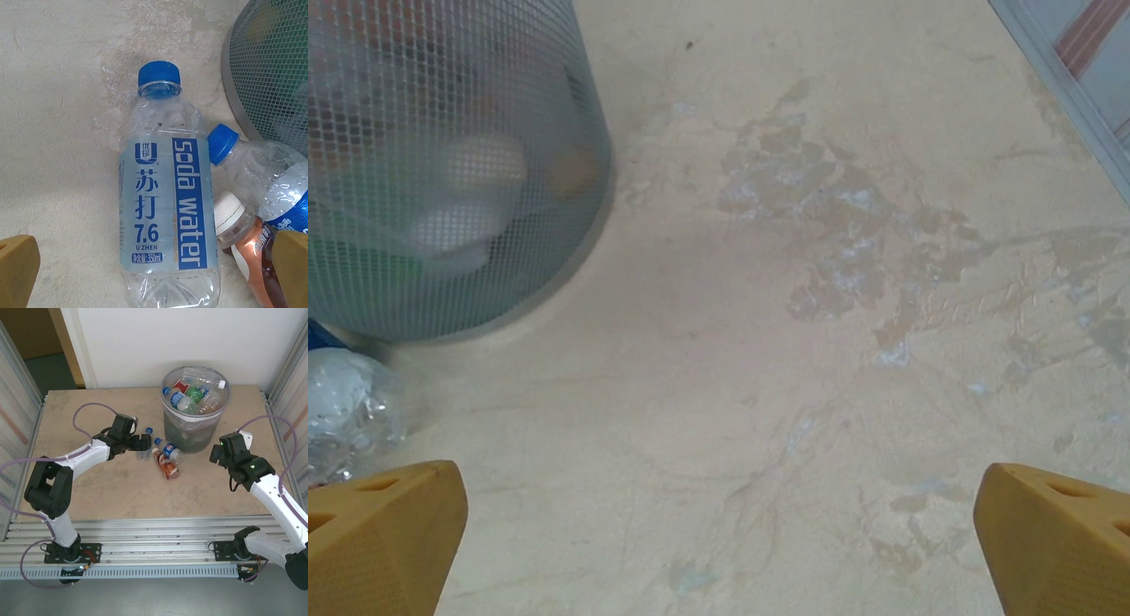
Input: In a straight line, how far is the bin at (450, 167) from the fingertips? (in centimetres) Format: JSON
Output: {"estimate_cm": 16.1}
